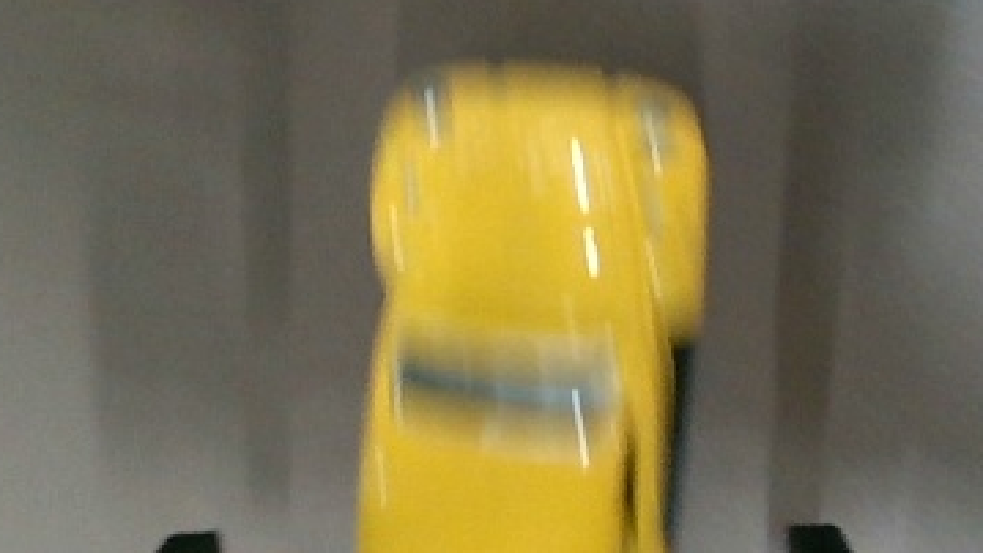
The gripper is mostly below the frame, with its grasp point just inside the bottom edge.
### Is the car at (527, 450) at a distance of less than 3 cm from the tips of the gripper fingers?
No.

